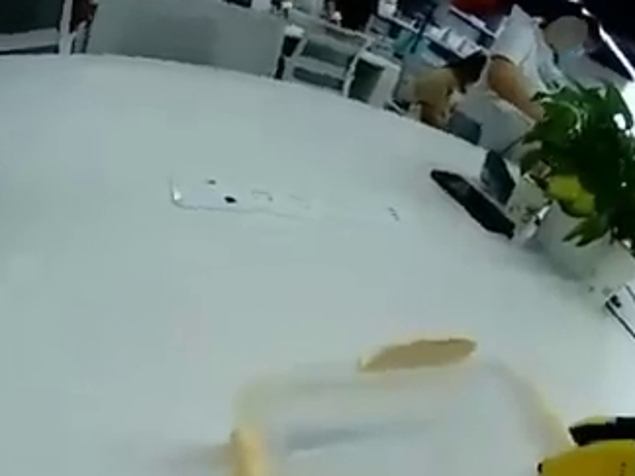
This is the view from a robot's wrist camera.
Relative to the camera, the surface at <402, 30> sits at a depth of 409.3 centimetres.
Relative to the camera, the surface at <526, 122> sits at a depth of 128.1 centimetres.
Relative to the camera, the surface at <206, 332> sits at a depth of 24.9 centimetres.
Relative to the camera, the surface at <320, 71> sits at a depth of 292.6 centimetres.
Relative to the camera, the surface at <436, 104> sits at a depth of 225.3 centimetres.
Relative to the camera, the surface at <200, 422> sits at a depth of 19.5 centimetres.
